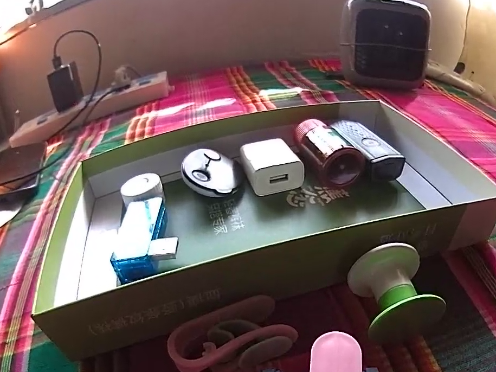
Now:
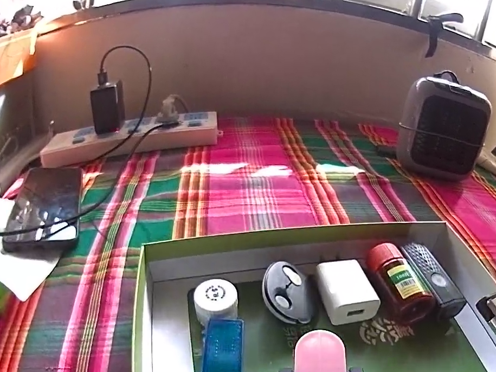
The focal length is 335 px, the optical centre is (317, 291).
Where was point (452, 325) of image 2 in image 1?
[394, 187]
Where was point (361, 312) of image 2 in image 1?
[285, 178]
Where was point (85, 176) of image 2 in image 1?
[49, 147]
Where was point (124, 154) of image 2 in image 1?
[84, 123]
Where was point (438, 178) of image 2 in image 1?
[389, 88]
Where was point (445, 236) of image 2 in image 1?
[382, 113]
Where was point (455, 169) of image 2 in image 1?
[403, 76]
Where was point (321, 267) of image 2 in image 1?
[244, 147]
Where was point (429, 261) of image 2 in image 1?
[360, 130]
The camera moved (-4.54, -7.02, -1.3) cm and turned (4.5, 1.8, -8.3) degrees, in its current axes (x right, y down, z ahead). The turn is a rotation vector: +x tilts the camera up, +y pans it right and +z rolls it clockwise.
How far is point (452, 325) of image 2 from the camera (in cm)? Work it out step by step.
In image 1: (394, 187)
Lens distortion: too large to triangulate
Estimated depth ≈ 23.2 cm
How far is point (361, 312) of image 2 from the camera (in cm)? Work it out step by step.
In image 1: (285, 178)
Lens distortion: too large to triangulate
Estimated depth ≈ 21.5 cm
